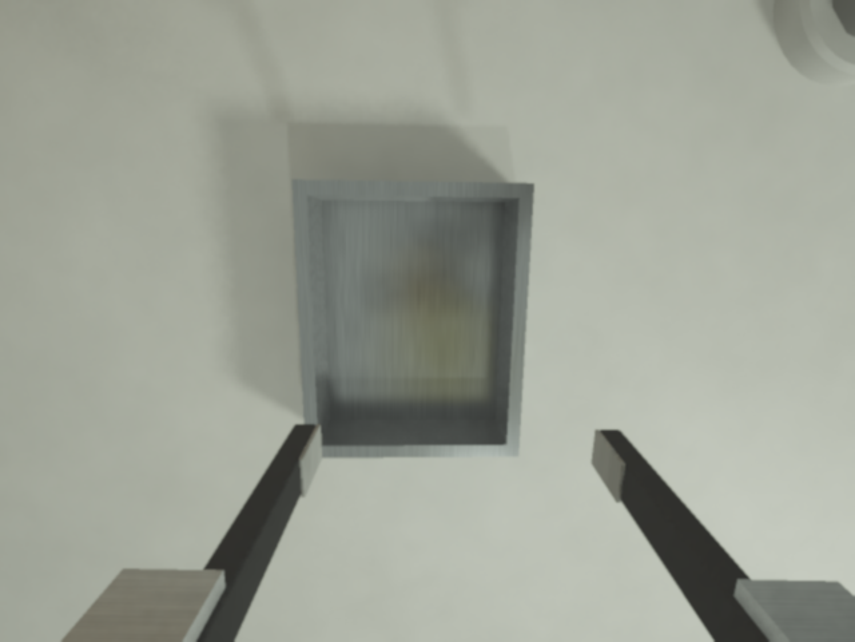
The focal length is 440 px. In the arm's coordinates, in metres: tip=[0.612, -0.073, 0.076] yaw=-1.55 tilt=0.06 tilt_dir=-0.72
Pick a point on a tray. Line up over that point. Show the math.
Tray: at (413, 314)
Going straight down, the gripper lands at: (434, 336)
Error right in the picture ≈ -0.013 m
Error up in the picture ≈ 0.013 m
Picture right, in the arm's axes = (cos(yaw), sin(yaw)) = (cos(-1.55), sin(-1.55)) = (0.021, -1.000)
Picture up, in the arm's axes = (-sin(yaw), cos(yaw)) = (1.000, 0.021)
Move = error right · picture right + error up · picture up = -0.013 · (0.021, -1.000) + 0.013 · (1.000, 0.021) = (0.013, 0.013) m
New position = tip + move = (0.612, -0.073) + (0.013, 0.013) = (0.625, -0.060) m
Distance to move = √(0.013² + 0.013²) = 0.018 m
Lined up before moving (within 0.02 m)? 0.018 < 0.02, so yes
